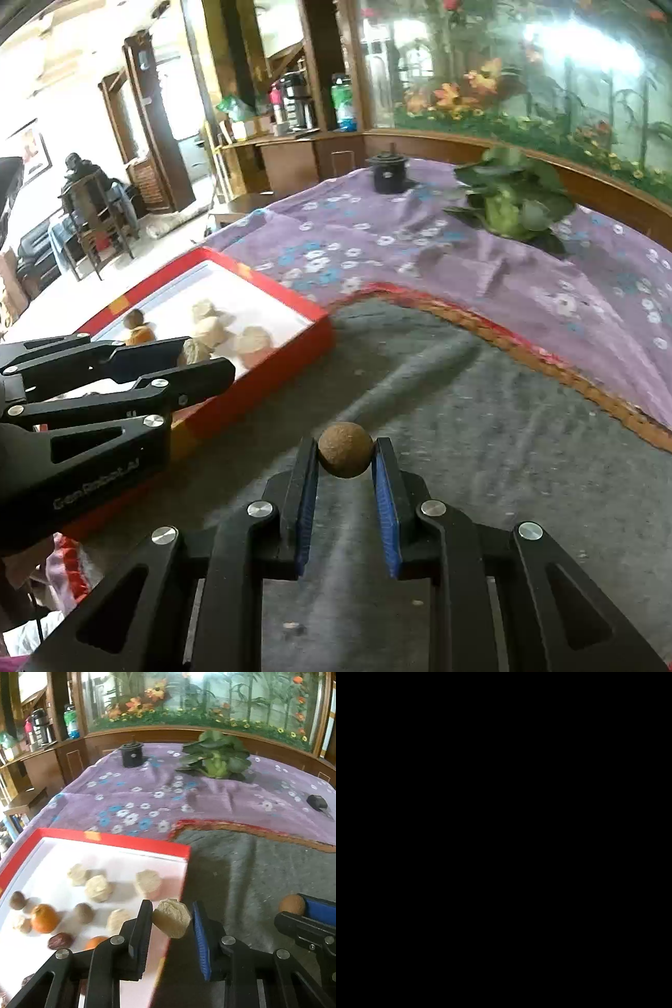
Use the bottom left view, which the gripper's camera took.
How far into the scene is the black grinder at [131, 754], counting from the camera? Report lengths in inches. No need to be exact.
16 in.
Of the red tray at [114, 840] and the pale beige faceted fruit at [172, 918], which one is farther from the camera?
The red tray.
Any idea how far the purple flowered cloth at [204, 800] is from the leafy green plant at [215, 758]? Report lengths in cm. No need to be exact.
12 cm.
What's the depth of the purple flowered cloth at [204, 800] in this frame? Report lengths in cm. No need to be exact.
33 cm.
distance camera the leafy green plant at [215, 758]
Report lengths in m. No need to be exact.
0.35 m.
